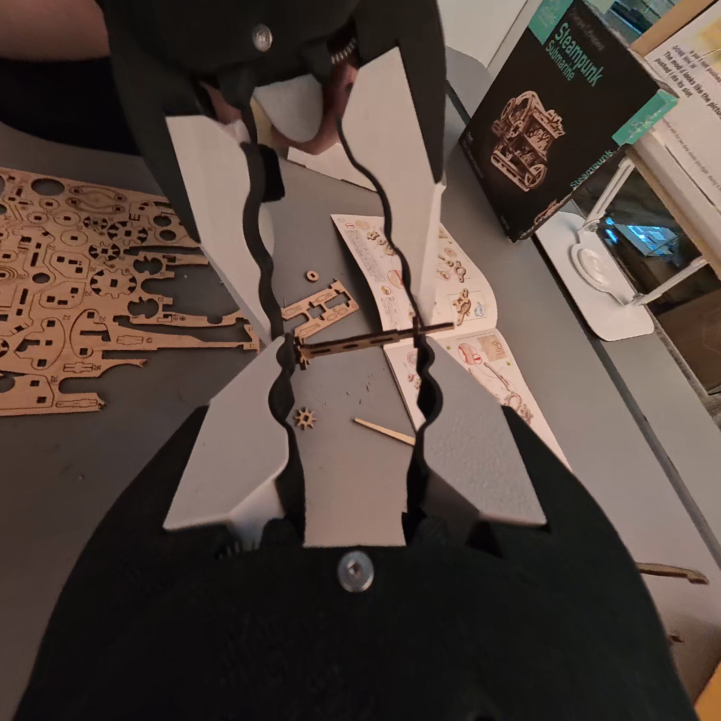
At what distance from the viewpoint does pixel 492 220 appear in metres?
0.405

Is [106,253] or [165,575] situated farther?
[106,253]

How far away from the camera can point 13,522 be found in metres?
0.137

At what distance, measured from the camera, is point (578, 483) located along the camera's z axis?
69mm

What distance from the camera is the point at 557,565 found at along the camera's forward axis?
0.178ft

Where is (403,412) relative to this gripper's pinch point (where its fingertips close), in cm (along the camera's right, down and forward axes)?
(3.6, 5.4, 8.4)

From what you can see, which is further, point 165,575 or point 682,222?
point 682,222

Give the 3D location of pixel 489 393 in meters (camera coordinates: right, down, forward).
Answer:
(0.041, 0.010, 0.096)

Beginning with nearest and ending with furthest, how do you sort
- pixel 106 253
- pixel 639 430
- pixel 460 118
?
1. pixel 106 253
2. pixel 639 430
3. pixel 460 118

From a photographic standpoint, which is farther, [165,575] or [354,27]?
[354,27]

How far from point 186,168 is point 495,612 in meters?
0.150

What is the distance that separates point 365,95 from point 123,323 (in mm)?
184

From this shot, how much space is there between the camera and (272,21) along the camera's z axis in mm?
88

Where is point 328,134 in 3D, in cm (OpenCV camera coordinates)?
(-1.6, -10.9, 14.7)

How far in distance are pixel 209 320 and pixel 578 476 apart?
0.341 metres

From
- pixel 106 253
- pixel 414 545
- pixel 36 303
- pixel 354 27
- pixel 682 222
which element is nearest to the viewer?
pixel 414 545

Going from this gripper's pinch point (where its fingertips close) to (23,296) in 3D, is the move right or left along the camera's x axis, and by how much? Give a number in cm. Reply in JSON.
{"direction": "left", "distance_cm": 18.9}

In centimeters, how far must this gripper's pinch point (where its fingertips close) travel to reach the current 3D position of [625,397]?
38.2

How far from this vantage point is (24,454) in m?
0.147

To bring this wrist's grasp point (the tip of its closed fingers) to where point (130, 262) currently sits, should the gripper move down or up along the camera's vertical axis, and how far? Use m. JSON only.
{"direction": "up", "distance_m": 0.052}

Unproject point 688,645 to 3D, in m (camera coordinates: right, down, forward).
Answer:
(0.271, 0.236, 0.250)

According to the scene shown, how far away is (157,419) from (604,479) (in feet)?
1.241

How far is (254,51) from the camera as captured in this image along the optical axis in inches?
3.60

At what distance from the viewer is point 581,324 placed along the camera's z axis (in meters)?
0.388

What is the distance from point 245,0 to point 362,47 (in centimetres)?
3.5

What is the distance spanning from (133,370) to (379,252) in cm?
21.3

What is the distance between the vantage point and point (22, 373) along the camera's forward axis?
157 mm
